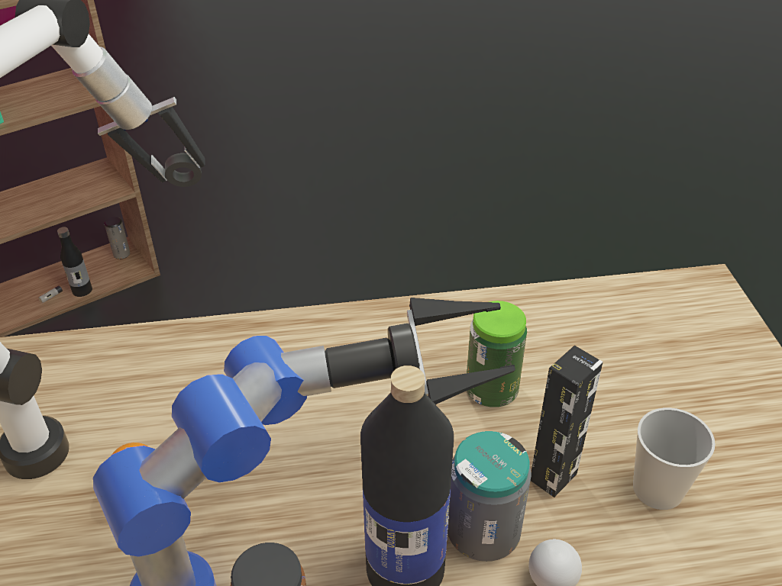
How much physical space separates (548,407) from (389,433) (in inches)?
9.85

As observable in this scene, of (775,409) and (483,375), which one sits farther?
(775,409)

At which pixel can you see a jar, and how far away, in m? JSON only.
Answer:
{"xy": [496, 351], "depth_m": 1.055}

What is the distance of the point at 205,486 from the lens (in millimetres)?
1040

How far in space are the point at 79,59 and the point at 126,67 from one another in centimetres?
281.6

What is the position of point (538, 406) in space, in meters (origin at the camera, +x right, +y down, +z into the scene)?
(0.196, 0.150, 1.133)

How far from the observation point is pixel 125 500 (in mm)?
765

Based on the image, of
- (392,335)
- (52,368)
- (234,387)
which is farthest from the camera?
(52,368)

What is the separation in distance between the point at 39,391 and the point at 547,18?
3.483m

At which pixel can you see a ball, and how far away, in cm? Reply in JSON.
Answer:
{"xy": [554, 564], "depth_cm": 90.0}

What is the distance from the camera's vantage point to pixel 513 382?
1103 mm

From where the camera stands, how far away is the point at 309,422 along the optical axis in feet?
3.655

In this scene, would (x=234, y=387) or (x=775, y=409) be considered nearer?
(x=234, y=387)

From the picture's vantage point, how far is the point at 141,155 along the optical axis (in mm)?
1273

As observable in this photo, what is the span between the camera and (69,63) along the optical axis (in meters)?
1.110

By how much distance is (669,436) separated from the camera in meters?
1.019

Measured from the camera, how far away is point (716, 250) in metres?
2.767

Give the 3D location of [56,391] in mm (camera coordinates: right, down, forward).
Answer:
(-451, 134, 1155)

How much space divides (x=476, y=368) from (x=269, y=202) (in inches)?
78.69
